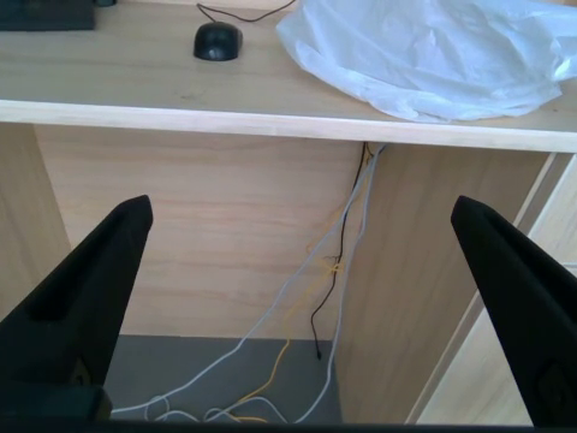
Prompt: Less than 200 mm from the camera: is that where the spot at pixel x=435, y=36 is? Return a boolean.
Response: False

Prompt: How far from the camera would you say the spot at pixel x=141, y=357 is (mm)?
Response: It's roughly 1130 mm from the lens.

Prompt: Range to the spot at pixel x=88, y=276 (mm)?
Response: Its depth is about 92 mm.

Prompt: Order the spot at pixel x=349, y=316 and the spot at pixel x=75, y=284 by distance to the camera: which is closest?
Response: That's the spot at pixel x=75, y=284.

